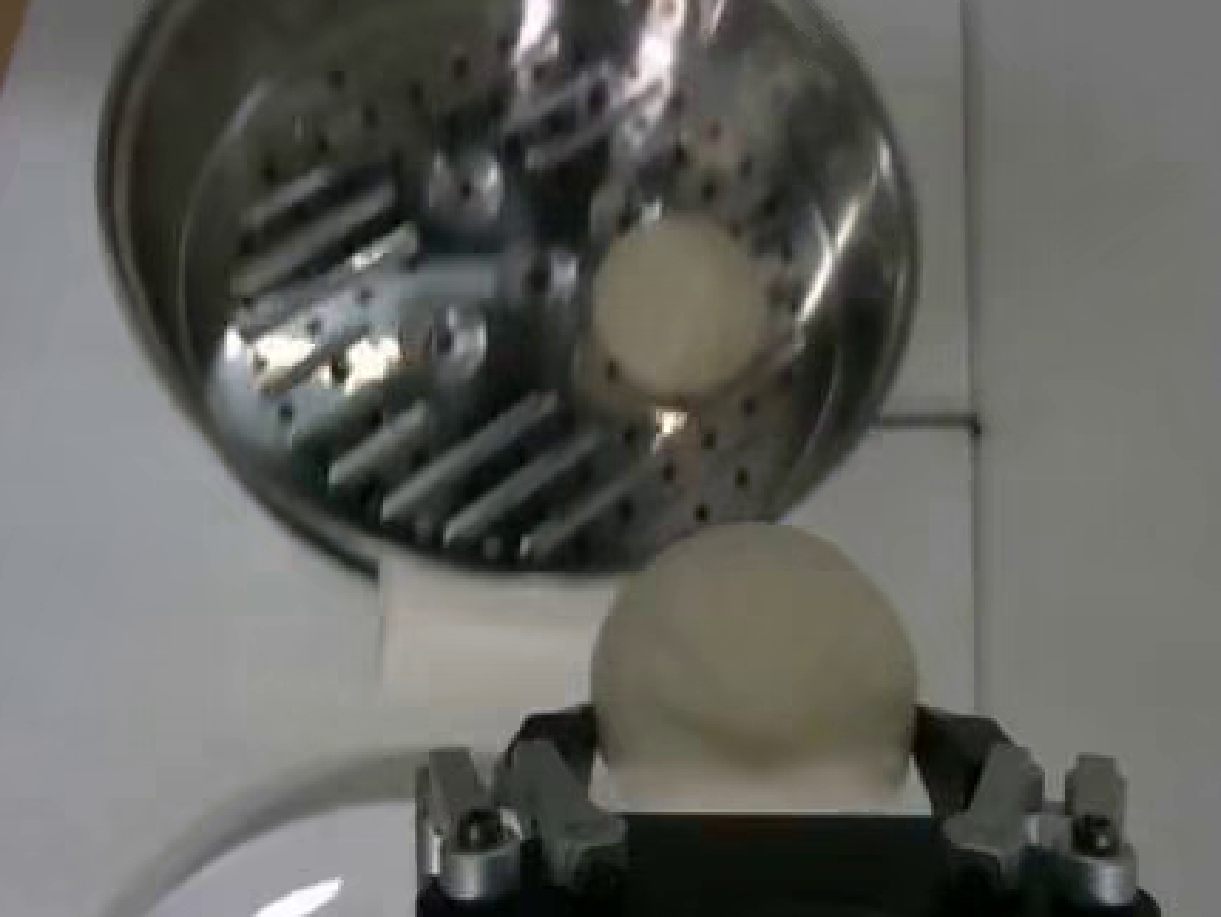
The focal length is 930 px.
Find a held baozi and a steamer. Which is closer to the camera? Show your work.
Held baozi: at (753, 648), depth ≈ 21.7 cm
Steamer: at (506, 268), depth ≈ 41.2 cm
Comparison: 21.7 < 41.2
Answer: held baozi
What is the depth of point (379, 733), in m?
0.48
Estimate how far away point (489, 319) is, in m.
0.41
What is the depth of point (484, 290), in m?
0.41
